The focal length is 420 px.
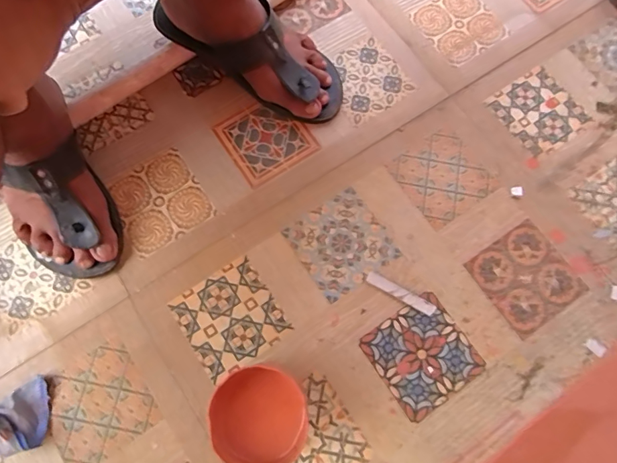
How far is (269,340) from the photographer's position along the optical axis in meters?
0.491

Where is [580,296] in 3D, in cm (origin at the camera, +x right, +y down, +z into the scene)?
(33.1, 7.9, 50.8)

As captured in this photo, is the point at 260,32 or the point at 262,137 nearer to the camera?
the point at 260,32

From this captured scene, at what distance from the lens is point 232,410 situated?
14.43 inches

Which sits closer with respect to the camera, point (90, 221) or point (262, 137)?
point (90, 221)

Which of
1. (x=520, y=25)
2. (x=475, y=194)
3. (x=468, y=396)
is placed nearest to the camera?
(x=468, y=396)

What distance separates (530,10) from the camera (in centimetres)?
61.6

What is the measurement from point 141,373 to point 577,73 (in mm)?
700

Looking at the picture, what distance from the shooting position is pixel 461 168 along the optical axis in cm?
55.3

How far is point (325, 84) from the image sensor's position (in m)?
0.567

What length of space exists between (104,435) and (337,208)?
373 mm

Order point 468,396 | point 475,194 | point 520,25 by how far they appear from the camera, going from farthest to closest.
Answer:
point 520,25 > point 475,194 > point 468,396

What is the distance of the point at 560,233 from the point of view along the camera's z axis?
531mm

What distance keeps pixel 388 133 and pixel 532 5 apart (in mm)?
306

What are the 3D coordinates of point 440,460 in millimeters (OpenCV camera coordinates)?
(144, 250, 456)

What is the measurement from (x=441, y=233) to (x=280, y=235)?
8.02 inches

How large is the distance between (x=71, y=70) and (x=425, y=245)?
1.762 feet

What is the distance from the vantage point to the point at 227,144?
558 millimetres

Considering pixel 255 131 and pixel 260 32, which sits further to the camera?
pixel 255 131

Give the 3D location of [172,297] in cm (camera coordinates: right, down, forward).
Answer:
(-16.4, 8.0, 50.3)

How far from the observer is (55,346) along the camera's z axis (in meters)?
0.484

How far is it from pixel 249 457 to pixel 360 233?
282 mm

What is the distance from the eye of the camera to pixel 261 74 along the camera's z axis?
535 millimetres
